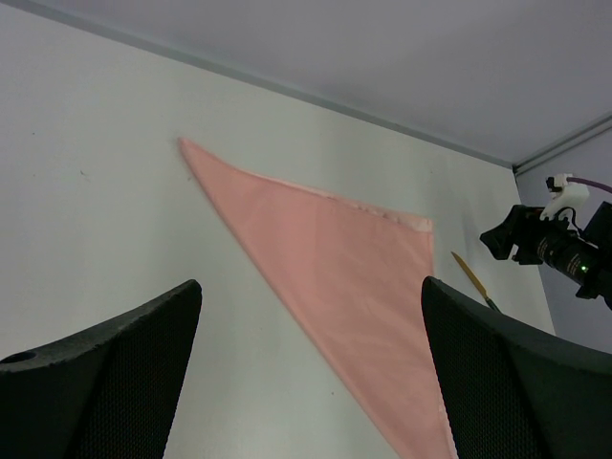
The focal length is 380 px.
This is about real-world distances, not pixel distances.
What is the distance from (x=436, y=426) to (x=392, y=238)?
1.017 feet

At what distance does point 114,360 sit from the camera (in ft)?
0.27

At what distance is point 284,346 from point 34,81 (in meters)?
0.48

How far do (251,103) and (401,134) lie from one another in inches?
12.85

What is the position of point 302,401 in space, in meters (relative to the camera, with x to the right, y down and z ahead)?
(-0.012, 0.225, 0.498)

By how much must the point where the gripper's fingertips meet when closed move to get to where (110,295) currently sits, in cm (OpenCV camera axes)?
(-23.4, 5.7, 28.8)

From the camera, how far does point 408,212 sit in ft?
2.35

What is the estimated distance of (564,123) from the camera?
83.4 cm

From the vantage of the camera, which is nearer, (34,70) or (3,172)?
(3,172)

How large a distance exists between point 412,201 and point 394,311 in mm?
230

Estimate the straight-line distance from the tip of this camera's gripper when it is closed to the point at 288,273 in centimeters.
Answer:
40.8

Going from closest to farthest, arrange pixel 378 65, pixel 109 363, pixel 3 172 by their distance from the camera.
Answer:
pixel 109 363
pixel 3 172
pixel 378 65

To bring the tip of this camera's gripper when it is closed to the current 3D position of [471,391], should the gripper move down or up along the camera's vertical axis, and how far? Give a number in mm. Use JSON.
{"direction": "down", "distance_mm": 25}

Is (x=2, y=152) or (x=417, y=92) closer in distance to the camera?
(x=2, y=152)

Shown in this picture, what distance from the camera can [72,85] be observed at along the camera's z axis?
0.50 metres

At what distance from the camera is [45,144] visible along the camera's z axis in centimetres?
46.2

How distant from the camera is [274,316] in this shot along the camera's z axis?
0.52 m

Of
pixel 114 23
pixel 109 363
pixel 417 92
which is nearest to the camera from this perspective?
pixel 109 363

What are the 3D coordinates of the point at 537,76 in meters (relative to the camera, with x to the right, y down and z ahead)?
(0.425, -0.291, 0.698)

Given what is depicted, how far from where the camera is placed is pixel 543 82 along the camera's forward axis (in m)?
0.71

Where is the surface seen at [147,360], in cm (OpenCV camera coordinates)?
(-4.4, 3.5, 10.0)

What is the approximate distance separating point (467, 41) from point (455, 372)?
2.154 feet

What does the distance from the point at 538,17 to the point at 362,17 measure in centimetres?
27.8

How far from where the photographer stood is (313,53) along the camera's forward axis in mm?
627

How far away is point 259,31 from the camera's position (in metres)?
0.58

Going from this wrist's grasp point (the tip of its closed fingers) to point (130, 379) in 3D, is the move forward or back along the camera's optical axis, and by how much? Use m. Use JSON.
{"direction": "back", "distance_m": 0.059}
